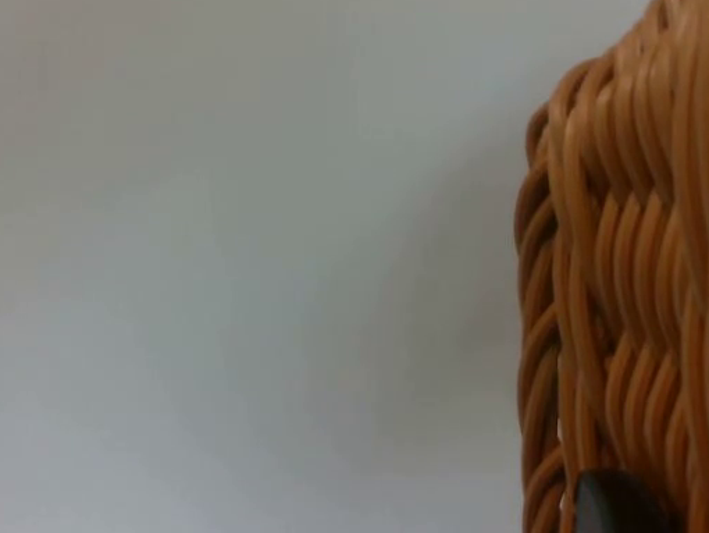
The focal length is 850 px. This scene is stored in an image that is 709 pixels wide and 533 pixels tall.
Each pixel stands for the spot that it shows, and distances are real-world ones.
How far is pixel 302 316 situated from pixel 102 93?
3.47 inches

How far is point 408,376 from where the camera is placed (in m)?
0.285

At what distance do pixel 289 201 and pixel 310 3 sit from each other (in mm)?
66

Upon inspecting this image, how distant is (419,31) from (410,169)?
0.162 ft

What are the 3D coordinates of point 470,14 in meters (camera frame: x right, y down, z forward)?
(0.042, -0.091, 0.317)

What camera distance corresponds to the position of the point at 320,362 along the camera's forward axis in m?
0.268

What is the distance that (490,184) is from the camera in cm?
31.3

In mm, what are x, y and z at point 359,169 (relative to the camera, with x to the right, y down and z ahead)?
(2, -32, 284)

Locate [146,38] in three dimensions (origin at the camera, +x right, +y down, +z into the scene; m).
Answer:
(-0.060, -0.066, 0.250)

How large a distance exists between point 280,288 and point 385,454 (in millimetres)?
65

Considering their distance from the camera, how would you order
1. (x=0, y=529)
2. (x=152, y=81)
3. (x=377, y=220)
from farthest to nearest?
(x=377, y=220) → (x=152, y=81) → (x=0, y=529)

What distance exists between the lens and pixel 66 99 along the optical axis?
0.773 ft

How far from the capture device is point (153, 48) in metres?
0.251

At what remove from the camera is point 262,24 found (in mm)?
271

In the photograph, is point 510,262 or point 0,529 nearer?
point 0,529

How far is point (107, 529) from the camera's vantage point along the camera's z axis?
0.750 ft

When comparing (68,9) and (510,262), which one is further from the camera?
(510,262)

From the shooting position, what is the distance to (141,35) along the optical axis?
0.249m

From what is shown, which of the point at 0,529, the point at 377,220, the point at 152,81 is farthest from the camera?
the point at 377,220

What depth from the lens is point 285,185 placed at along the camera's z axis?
269 millimetres

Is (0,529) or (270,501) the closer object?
(0,529)

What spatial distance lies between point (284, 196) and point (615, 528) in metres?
0.168

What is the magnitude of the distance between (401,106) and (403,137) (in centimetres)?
1.1
